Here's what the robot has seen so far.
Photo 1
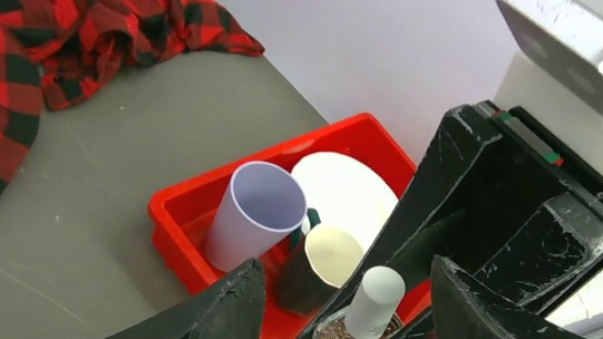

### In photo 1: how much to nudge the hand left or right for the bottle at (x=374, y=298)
Right 1.0 centimeters

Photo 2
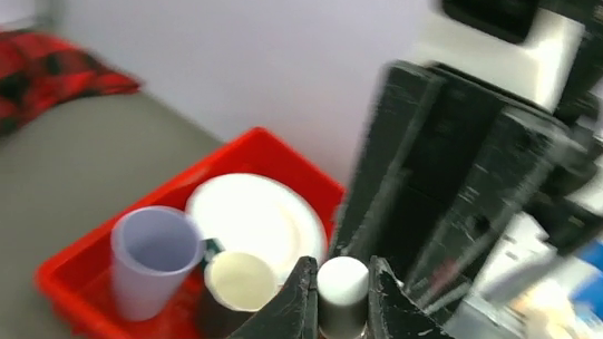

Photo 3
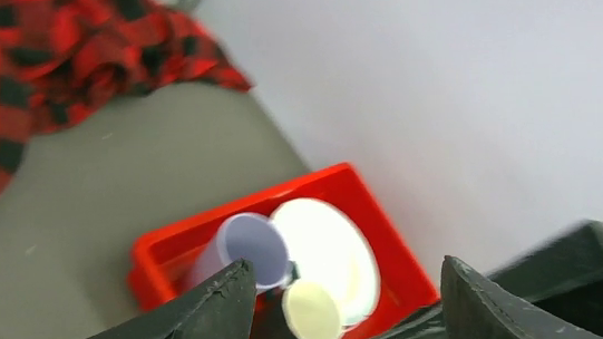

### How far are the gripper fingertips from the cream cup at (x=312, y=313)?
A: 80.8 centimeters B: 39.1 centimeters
B: 39.1 centimeters

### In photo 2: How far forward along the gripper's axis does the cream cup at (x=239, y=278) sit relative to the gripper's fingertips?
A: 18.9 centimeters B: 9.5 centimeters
A: 18.9 centimeters

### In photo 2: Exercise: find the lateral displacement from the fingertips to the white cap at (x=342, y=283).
Left 0.1 centimeters

